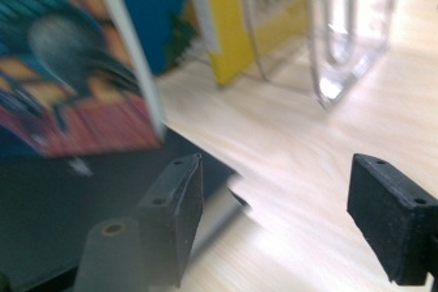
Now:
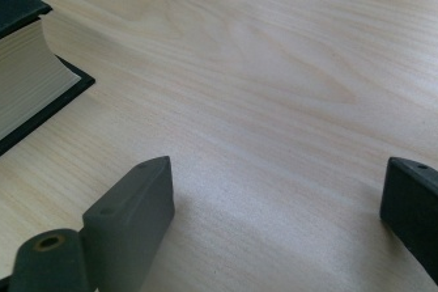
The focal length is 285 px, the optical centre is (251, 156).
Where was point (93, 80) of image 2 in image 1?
[247, 203]
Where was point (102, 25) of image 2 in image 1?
[247, 160]
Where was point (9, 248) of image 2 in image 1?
out of view
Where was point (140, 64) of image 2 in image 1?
[277, 192]
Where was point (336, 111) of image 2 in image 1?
hidden
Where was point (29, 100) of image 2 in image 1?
[215, 223]
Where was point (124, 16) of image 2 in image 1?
[261, 152]
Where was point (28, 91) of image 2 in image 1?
[216, 218]
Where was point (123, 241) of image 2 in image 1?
on the gripper
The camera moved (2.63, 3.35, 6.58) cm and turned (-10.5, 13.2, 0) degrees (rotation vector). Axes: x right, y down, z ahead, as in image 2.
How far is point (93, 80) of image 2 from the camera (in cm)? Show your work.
Match in image 1: (247, 203)
Lens distortion: small
With the camera's turn undone = (247, 203) rotated by (10.5, -13.2, 0) degrees = (180, 151)
Disparity in x = 180 - 93 = 87 px
Pixels from centre = 180 - 251 = -71 px
Depth = (focal length × move right - pixels from centre × move ahead) / disparity = (285 × 2.63 - (-71) × 6.58) / 87 = (749.55 - (-467.18)) / 87 = 1216.73 / 87 = 14.0 cm
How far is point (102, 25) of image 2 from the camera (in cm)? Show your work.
Match in image 1: (247, 160)
Lens distortion: small
With the camera's turn undone = (247, 160) rotated by (10.5, -13.2, 0) degrees = (179, 106)
Disparity in y = 106 - 25 = 81 px
Pixels from centre = 106 - 156 = -50 px
Depth = (focal length × move down - pixels from centre × move ahead) / disparity = (285 × 3.35 - (-50) × 6.58) / 81 = (954.75 - (-329)) / 81 = 1283.75 / 81 = 15.8 cm
